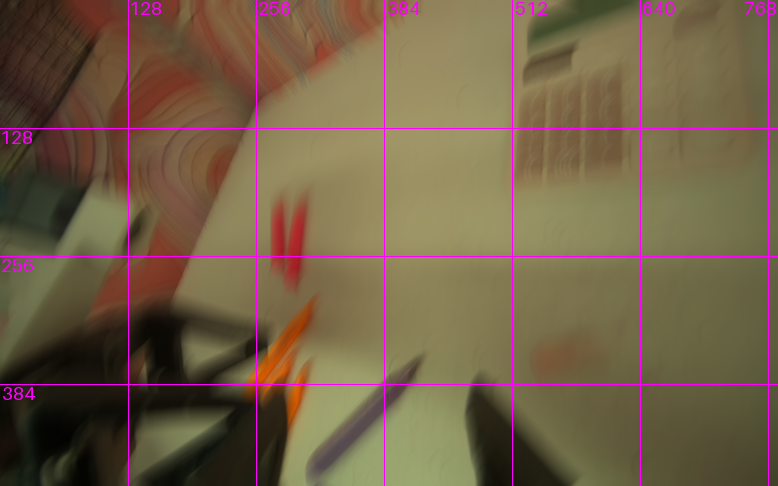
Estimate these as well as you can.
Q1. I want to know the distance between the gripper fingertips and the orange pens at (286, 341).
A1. about 21.8 centimeters

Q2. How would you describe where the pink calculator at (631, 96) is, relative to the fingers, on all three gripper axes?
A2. 17.0 centimeters right, 8.7 centimeters up, 13.3 centimeters forward

